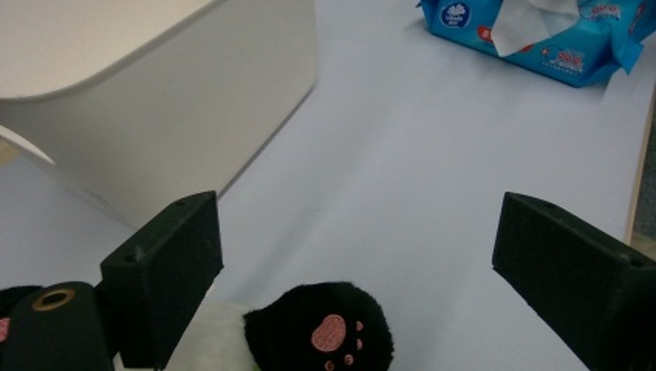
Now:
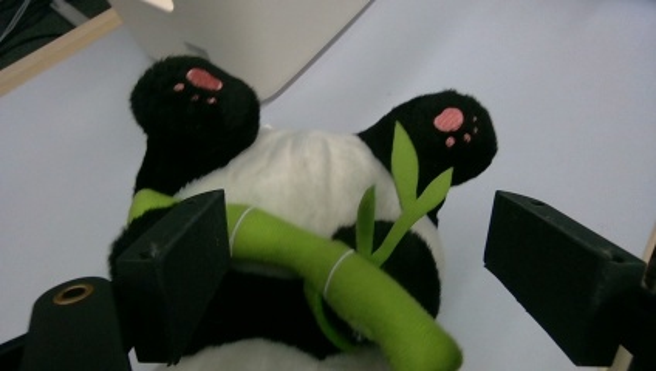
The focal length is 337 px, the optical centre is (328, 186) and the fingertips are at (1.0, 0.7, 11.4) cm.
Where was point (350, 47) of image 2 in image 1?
[279, 153]
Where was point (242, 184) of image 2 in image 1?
out of view
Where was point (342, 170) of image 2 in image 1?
out of view
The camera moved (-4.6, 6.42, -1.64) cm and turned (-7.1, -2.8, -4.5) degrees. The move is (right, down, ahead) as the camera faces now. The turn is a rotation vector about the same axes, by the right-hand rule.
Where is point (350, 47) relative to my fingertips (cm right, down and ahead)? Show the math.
Match in image 1: (279, 153)
Lens distortion: small
Without the rotation = (279, 153) rotated by (7.1, 2.8, 4.5) degrees = (299, 107)
Disparity in y = 107 − 47 = 60 px
Pixels from centre = 107 − 186 = -79 px
Depth = (focal length × move down − pixels from centre × move ahead) / disparity = (337 × 6.42 − (-79) × (-1.64)) / 60 = (2163.54 − 129.56) / 60 = 2033.98 / 60 = 33.9 cm
Right of the camera = (x − centre x) × depth / focal length = (350 − 328) × 33.9 / 337 = 2.2 cm
Down from the camera = (y − centre y) × depth / focal length = (47 − 186) × 33.9 / 337 = -14.0 cm
From the fingertips = (right, down, depth) − fingertips = (2.2, -14.0, 33.9) − (1.0, 0.7, 11.4) = (1.2, -14.7, 22.5) cm
Between the fingers? no
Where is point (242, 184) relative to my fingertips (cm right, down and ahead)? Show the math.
Match in image 1: out of view, so can't triangulate
Depth by eye ≈ 13.6 cm
Right of the camera = (x − centre x) × depth / focal length = (242 − 328) × 13.6 / 337 = -3.5 cm
Down from the camera = (y − centre y) × depth / focal length = (184 − 186) × 13.6 / 337 = -0.1 cm
From the fingertips = (right, down, depth) − fingertips = (-3.5, -0.1, 13.6) − (1.0, 0.7, 11.4) = (-4.5, -0.8, 2.2) cm
Between the fingers? no
